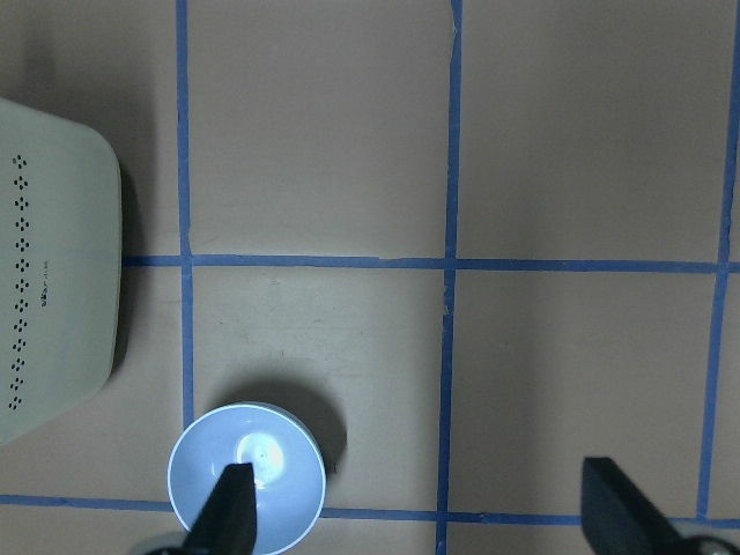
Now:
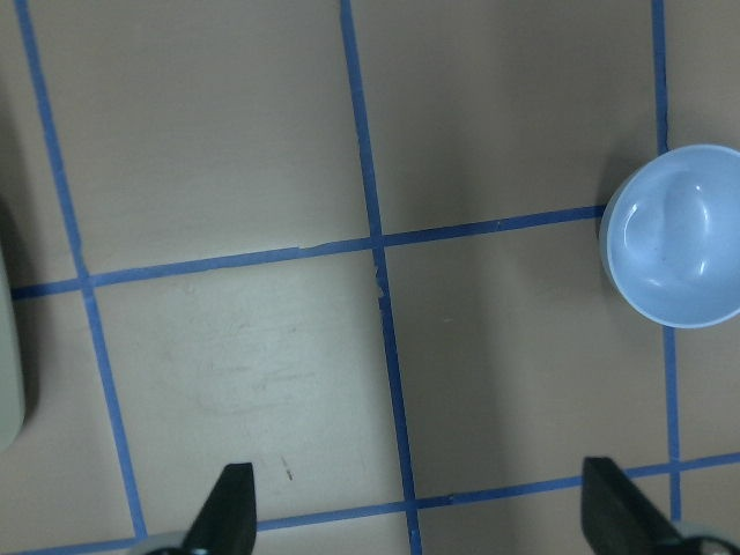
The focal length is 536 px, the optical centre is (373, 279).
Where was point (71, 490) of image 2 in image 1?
[134, 447]
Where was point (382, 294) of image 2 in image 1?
[447, 312]
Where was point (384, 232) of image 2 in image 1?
[458, 256]
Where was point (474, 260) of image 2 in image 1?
[537, 294]
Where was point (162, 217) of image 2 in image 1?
[264, 213]
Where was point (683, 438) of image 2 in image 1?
[714, 497]
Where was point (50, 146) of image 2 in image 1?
[180, 137]
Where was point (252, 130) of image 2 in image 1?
[356, 149]
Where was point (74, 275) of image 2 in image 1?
[178, 252]
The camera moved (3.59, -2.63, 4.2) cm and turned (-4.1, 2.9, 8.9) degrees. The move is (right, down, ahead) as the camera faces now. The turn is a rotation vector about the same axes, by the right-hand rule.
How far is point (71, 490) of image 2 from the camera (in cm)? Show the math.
In image 1: (134, 447)
Lens distortion: small
With the camera's turn undone = (134, 447) rotated by (4.1, -2.9, -8.9) degrees = (133, 446)
Shift in x = 133 - 71 = 62 px
Pixels from centre = 133 - 373 = -240 px
Depth = (focal length × move right - pixels from centre × move ahead) / shift = (536 × 3.59 - (-240) × 4.2) / 62 = (1924.24 - (-1008)) / 62 = 2932.24 / 62 = 47.3 cm
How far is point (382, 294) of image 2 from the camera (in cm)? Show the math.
In image 1: (447, 312)
Lens distortion: small
With the camera's turn undone = (447, 312) rotated by (4.1, -2.9, -8.9) degrees = (421, 264)
Shift in x = 421 - 382 = 39 px
Pixels from centre = 421 - 373 = 48 px
Depth = (focal length × move right - pixels from centre × move ahead) / shift = (536 × 3.59 - 48 × 4.2) / 39 = (1924.24 - 201.6) / 39 = 1722.64 / 39 = 44.2 cm
